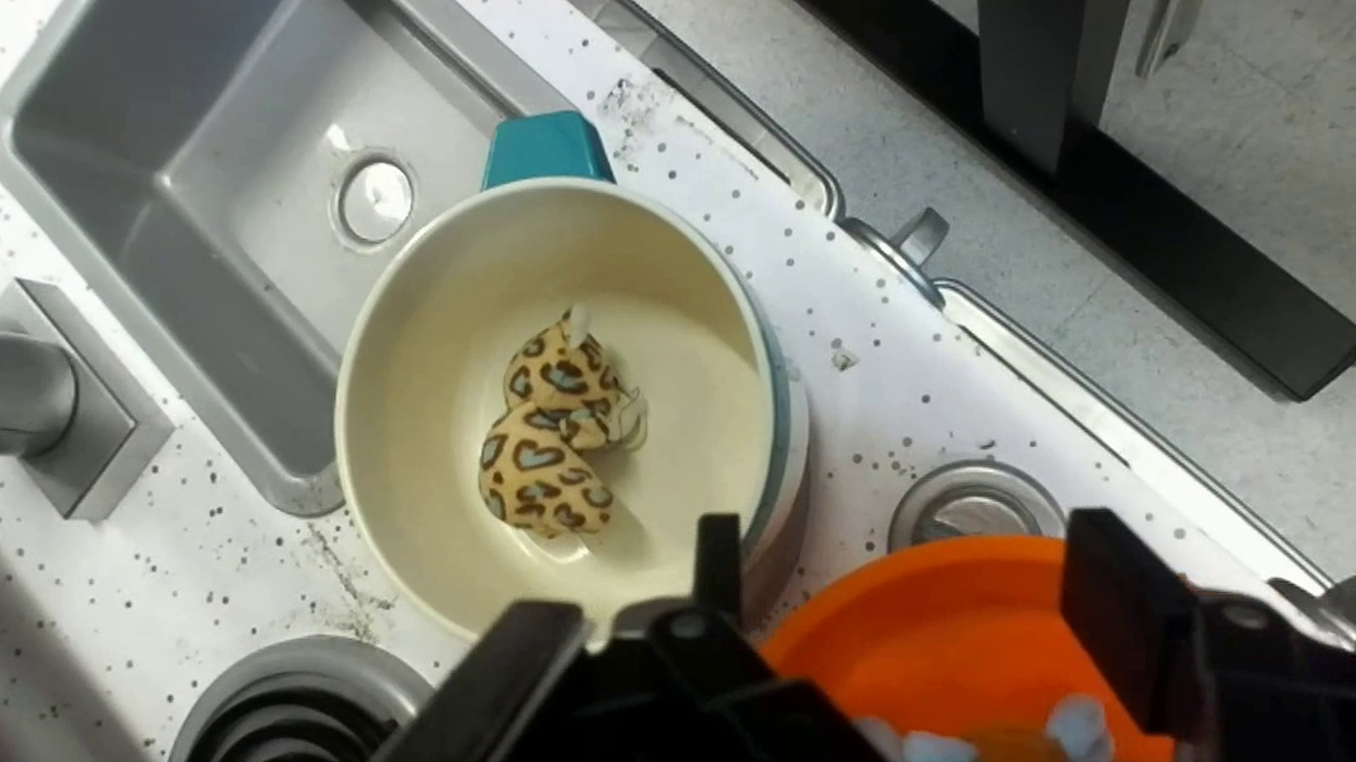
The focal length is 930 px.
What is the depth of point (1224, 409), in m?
0.802
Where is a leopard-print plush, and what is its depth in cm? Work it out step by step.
Position in the image: (570, 404)
Edge pixels: (531, 531), (592, 337)
Apparent span = sqrt((592 - 531)^2 + (531 - 337)^2) = 203 px
Actual span: about 5.9 cm
Distance = focal length * actual span / apparent span = 930 * 5.9 / 203 = 27.0 cm
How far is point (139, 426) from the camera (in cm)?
37.8
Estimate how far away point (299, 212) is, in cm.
44.9
